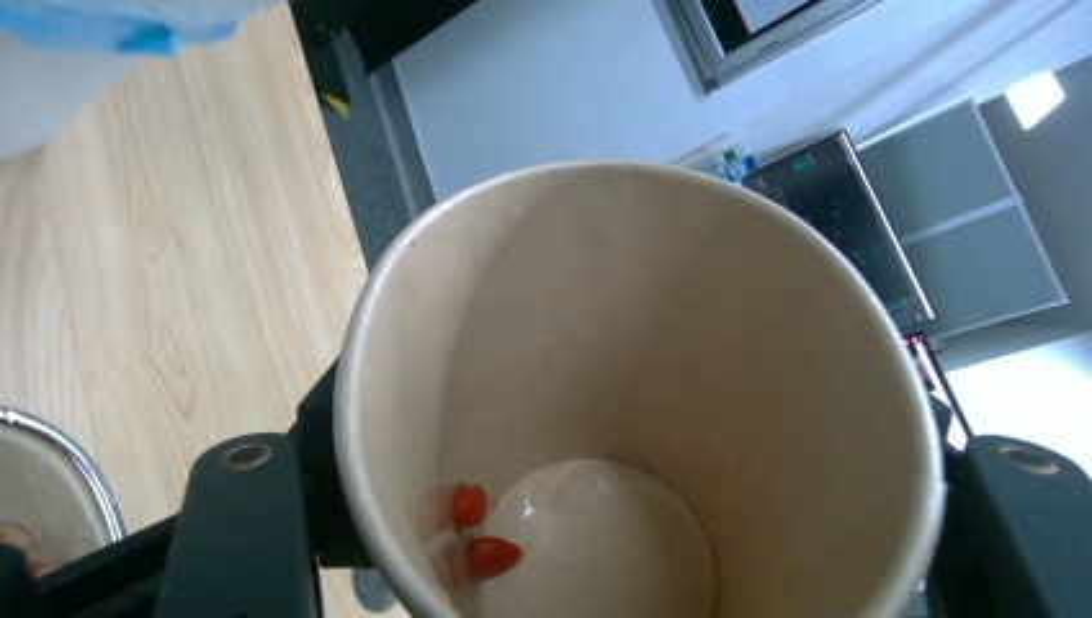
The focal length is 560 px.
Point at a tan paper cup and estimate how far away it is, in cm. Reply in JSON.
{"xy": [611, 315], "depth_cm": 11.8}
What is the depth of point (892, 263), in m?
1.59
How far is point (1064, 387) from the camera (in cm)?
225.6
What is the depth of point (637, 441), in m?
0.14
